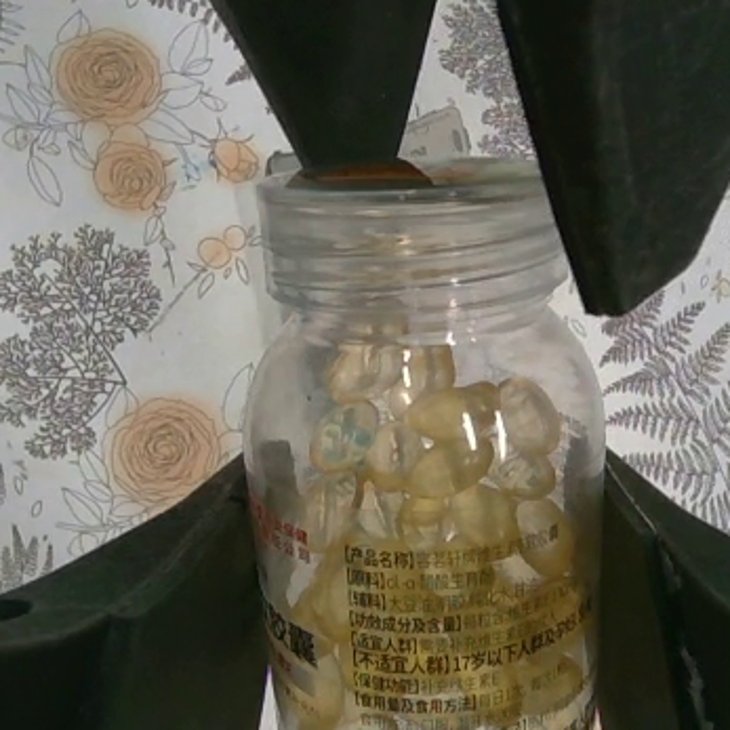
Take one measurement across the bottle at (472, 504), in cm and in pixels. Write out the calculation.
Real size: about 4.6 cm
Endpoints: (253, 504), (600, 504)
Size in the image = 600 - 253 = 347 px
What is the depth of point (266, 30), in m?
0.119
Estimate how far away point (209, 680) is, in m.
0.096
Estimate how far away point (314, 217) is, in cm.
9.1
